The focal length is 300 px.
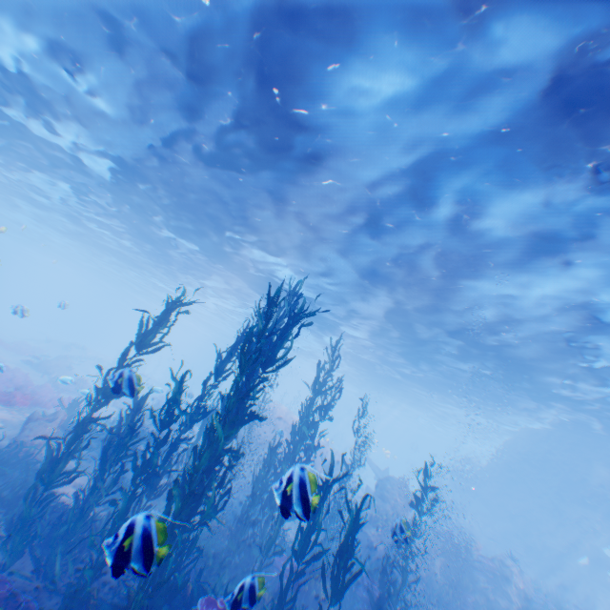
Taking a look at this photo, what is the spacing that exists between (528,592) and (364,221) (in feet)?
64.4

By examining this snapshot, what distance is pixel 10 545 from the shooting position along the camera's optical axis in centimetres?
721

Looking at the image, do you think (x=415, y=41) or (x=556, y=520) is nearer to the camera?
(x=415, y=41)

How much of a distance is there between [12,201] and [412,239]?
3840 centimetres

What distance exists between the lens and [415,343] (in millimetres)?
20734

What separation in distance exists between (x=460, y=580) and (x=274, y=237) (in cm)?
1868

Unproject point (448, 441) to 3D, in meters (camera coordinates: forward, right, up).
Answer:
(70.12, 32.98, -31.45)

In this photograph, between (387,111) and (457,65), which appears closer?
(457,65)

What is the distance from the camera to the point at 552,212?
7.90 m

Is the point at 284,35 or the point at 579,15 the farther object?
the point at 284,35

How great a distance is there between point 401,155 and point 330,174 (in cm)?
244

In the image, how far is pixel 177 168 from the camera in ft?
42.7

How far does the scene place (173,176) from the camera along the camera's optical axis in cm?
1377

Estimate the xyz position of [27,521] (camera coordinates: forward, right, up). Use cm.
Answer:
(705, -643, -502)

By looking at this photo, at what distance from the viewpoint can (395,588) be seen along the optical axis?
8.58m

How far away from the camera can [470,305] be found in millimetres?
13570

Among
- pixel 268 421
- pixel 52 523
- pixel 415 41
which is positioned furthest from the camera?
pixel 268 421

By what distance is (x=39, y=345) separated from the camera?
124 ft

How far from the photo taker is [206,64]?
8047 millimetres

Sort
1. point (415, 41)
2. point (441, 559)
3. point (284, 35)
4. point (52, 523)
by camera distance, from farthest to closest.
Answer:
1. point (441, 559)
2. point (52, 523)
3. point (284, 35)
4. point (415, 41)

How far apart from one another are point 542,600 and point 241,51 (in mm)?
25745

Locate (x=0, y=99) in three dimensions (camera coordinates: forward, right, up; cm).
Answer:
(1376, -1374, 927)

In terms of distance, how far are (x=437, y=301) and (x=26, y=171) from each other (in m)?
27.5
